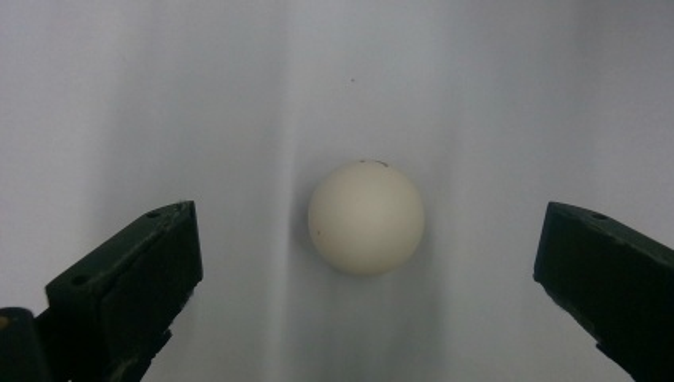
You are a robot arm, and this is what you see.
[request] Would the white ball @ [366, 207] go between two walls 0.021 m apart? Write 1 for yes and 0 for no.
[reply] 0
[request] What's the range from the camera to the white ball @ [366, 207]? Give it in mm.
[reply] Depth: 106 mm.
